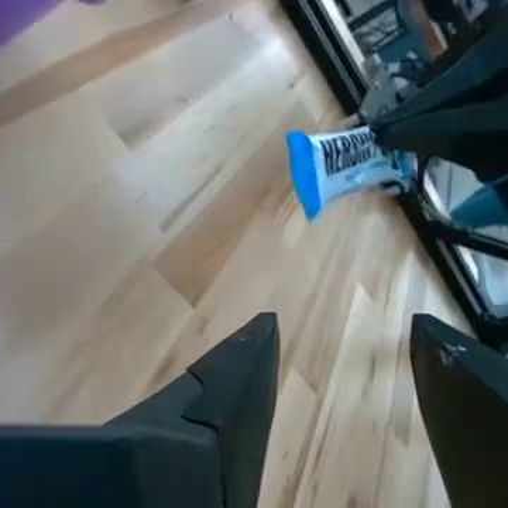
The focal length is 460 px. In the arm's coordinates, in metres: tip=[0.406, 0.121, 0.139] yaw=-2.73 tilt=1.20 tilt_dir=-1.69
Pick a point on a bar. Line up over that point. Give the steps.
Bar: at (340, 158)
Spot straight below the gripper: (45, 430)
Error right in the picture ≈ 0.023 m
Error up in the picture ≈ 0.087 m
Picture right, in the arm's axes = (cos(yaw), sin(yaw)) = (cos(-2.73), sin(-2.73)) = (-0.916, -0.400)
Picture up, in the arm's axes = (-sin(yaw), cos(yaw)) = (0.400, -0.916)
Move = error right × picture right + error up × picture up = 0.023 × (-0.916, -0.400) + 0.087 × (0.400, -0.916) = (0.014, -0.089) m
Goal = tip + move = (0.406, 0.121) + (0.014, -0.089) = (0.420, 0.032) m
Distance to move = √(0.014² + (-0.089)²) = 0.090 m
Already lined up (within 0.02 m)? 0.090 ≥ 0.02, so no
